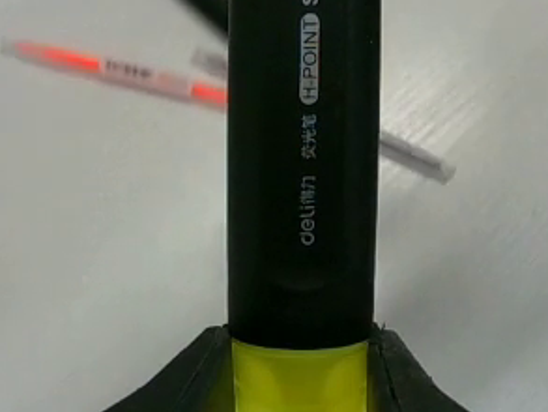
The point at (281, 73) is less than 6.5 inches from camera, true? Yes
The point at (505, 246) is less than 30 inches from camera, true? Yes
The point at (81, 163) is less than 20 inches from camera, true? Yes
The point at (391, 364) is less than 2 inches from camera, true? No
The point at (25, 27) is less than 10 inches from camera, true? No
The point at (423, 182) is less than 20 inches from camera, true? Yes
